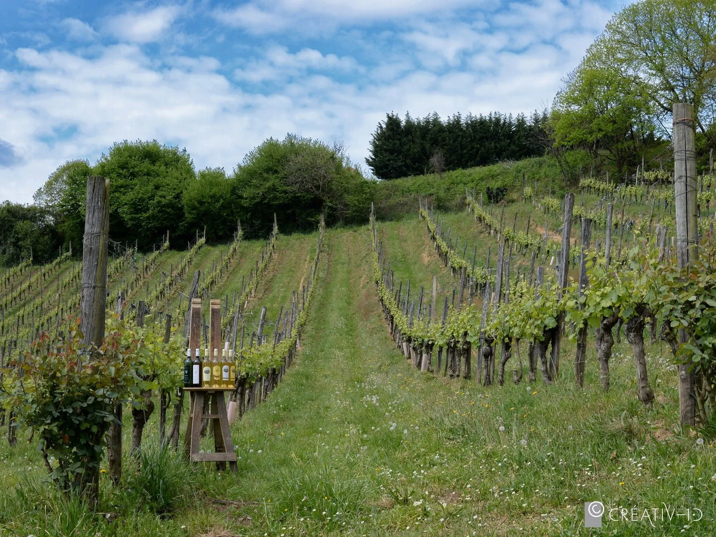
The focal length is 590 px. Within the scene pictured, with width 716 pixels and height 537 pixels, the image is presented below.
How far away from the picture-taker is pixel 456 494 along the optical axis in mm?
5133

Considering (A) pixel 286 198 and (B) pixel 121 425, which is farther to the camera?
(A) pixel 286 198

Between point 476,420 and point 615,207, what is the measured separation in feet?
85.3

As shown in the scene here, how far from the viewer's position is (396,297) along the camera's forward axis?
2633cm

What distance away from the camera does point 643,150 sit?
42.3 meters

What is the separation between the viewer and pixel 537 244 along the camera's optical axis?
25.8 meters

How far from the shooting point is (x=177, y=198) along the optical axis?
53.2 metres

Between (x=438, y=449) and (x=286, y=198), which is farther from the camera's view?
(x=286, y=198)

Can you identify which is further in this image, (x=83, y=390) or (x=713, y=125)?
(x=713, y=125)

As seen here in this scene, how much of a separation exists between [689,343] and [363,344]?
60.0 feet

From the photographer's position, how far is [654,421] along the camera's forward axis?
5562 millimetres

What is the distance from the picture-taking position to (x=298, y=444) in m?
7.94

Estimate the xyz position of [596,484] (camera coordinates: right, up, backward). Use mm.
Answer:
(1840, -1668, -4559)

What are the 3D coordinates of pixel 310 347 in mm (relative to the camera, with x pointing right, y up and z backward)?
(-1866, -3135, -23406)

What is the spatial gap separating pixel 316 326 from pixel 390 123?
137 ft

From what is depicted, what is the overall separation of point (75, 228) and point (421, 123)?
36260 millimetres

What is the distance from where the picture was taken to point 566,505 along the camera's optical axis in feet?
14.7

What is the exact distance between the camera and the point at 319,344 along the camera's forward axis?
78.0 ft

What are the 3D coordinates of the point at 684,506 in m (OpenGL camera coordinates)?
(2.18, -1.59, -3.96)

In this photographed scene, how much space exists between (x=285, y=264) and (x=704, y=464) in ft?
115

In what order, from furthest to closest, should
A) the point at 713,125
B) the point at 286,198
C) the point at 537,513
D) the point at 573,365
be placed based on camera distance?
the point at 286,198
the point at 713,125
the point at 573,365
the point at 537,513

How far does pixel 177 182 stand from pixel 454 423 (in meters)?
51.9

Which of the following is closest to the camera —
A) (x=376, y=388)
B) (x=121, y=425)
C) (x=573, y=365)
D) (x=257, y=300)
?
(x=121, y=425)
